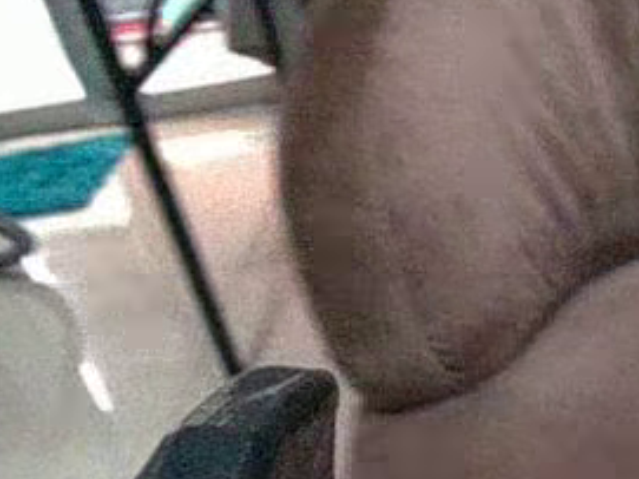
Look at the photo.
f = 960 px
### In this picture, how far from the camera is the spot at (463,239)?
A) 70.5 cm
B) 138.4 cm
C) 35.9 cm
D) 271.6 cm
A) 70.5 cm

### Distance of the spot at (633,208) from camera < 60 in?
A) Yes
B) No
A) Yes

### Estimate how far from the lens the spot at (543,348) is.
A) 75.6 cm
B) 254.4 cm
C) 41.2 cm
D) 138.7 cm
A) 75.6 cm

